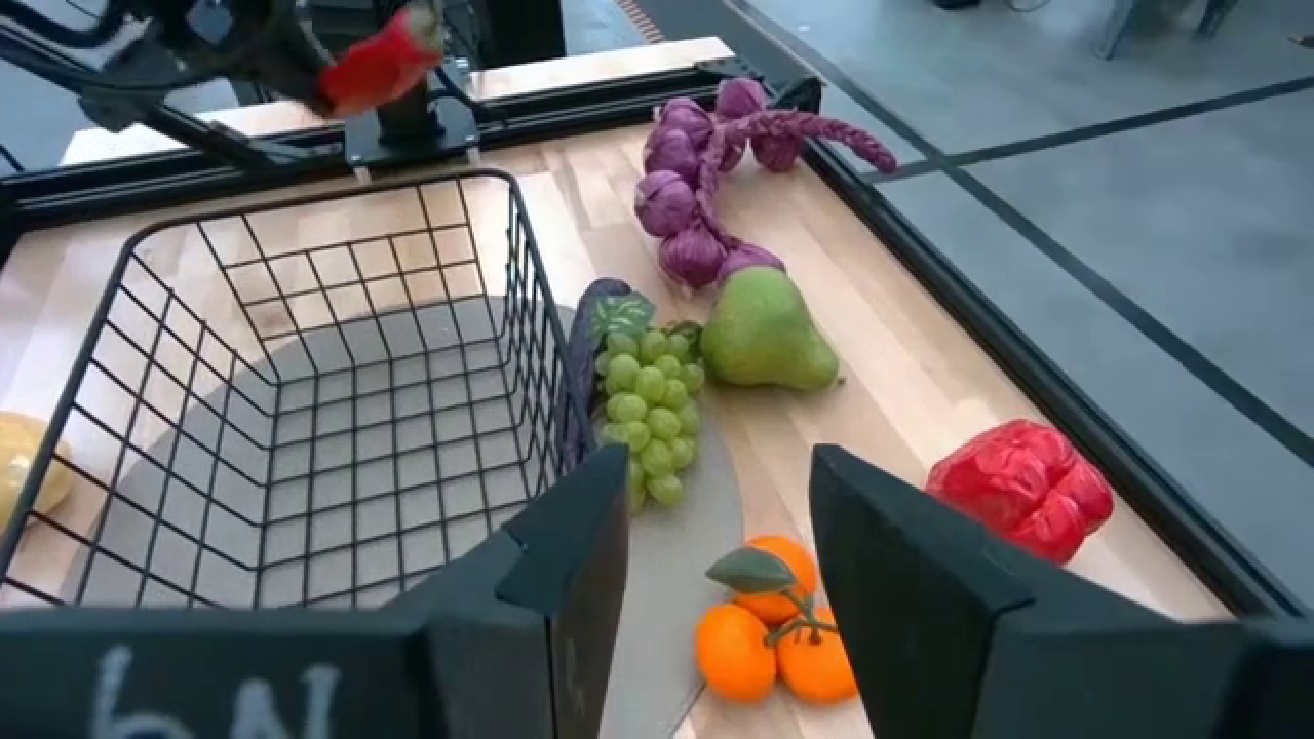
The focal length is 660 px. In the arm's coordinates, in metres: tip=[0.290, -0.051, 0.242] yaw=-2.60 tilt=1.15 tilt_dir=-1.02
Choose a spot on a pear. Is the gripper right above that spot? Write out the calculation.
Pear: pixel (764, 335)
Going straight down, the gripper lands: below the image
Gap right in the image ≈ 0.054 m
Gap up in the image ≈ 0.245 m
Image right, in the arm's axes = (cos(yaw), sin(yaw)) = (cos(-2.60), sin(-2.60)) = (-0.857, -0.516)
Image up, in the arm's axes = (-sin(yaw), cos(yaw)) = (0.516, -0.857)
Move = gap right × image right + gap up × image up = 0.054 × (-0.857, -0.516) + 0.245 × (0.516, -0.857) = (0.080, -0.238) m
Goal = tip + move = (0.290, -0.051) + (0.080, -0.238) = (0.370, -0.289) m
Length of the move = √(0.080² + (-0.238)²) = 0.251 m
Lined up (within 0.02 m)? 0.251 ≥ 0.02, so no
